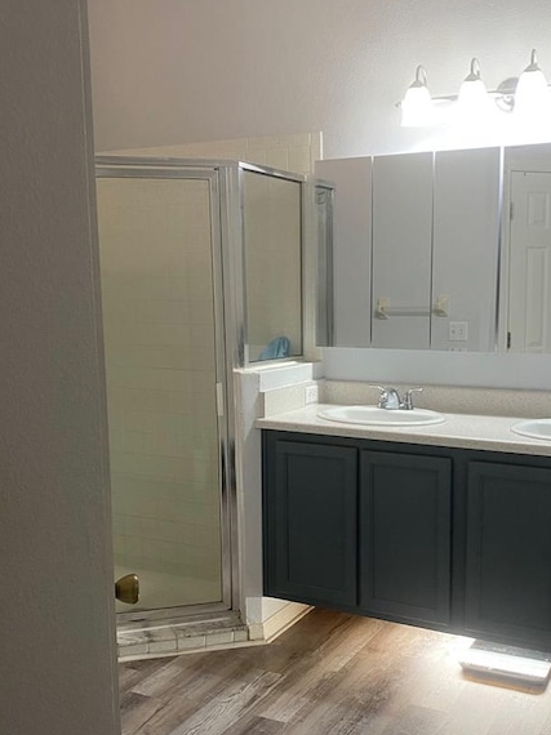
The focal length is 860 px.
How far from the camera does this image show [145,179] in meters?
3.37

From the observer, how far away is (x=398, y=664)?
120 inches

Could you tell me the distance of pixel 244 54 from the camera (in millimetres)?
3750

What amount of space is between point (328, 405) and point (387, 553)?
78 centimetres

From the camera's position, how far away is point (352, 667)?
3.04 m

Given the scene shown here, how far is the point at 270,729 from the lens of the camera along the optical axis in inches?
103

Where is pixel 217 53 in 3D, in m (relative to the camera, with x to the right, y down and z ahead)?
(-0.25, -1.35, 3.82)

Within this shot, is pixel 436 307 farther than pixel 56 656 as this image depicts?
Yes

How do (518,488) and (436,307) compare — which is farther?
(436,307)

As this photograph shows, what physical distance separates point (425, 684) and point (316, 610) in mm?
787

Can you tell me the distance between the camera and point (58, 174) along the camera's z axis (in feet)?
3.28

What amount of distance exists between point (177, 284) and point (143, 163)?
1.55 ft

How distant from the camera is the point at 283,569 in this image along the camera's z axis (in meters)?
3.32

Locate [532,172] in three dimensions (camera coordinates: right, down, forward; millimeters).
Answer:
(932, -707, 3134)

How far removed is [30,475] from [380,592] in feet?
7.70

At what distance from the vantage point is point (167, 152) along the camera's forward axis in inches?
157

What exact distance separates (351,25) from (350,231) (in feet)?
2.62

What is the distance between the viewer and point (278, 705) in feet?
9.08

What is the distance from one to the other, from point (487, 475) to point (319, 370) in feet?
3.48

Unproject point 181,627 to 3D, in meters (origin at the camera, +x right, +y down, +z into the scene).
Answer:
(-0.36, 1.01, 3.30)

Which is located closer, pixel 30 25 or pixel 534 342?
pixel 30 25

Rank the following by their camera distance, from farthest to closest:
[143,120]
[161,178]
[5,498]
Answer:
[143,120]
[161,178]
[5,498]

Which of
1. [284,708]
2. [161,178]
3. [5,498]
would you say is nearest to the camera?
[5,498]
